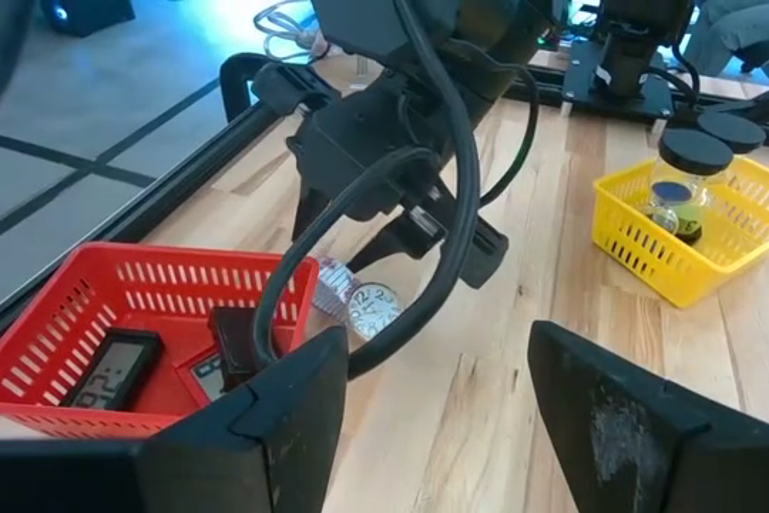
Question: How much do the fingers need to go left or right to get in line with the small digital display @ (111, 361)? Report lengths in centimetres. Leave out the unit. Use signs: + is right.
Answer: -18.4

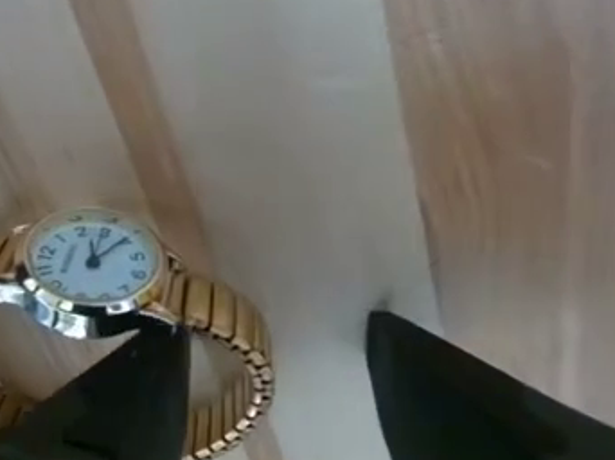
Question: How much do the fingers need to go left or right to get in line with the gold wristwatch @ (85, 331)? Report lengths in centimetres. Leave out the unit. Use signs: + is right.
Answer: -3.0

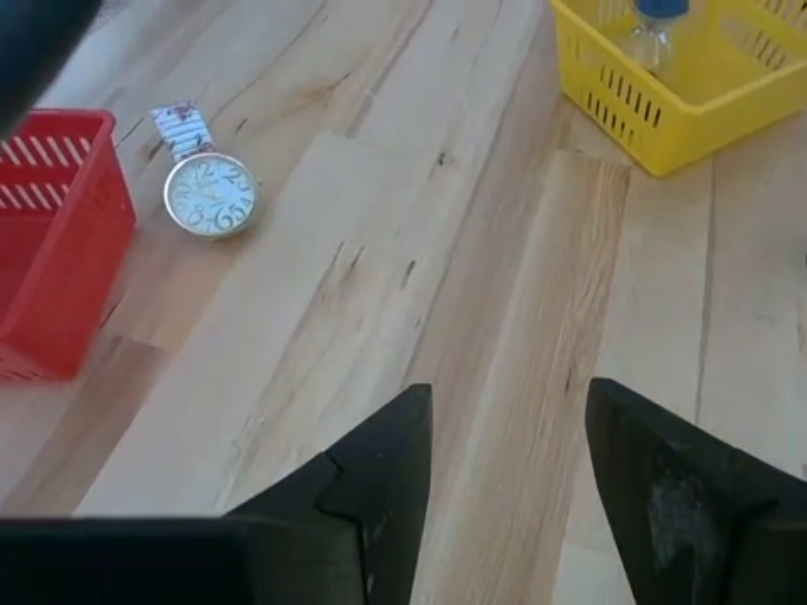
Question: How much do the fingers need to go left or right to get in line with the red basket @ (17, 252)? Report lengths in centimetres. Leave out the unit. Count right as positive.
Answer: -22.4

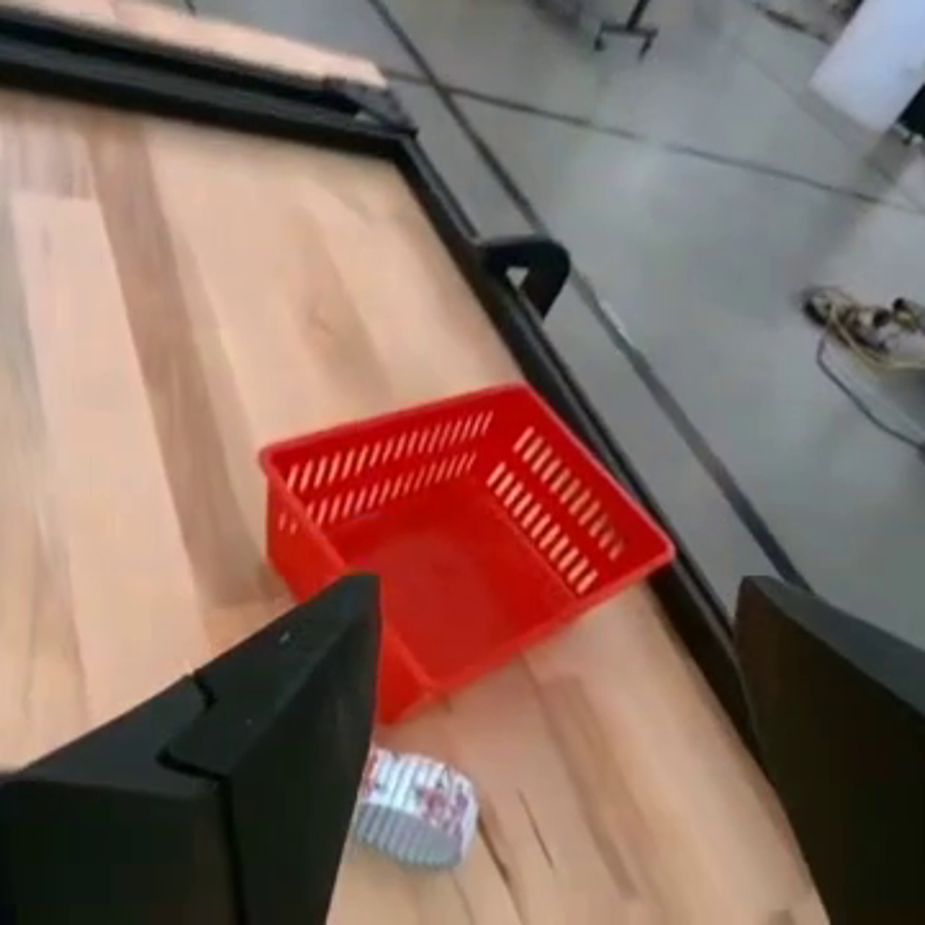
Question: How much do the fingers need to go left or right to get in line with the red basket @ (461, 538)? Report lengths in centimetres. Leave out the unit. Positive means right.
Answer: -2.0

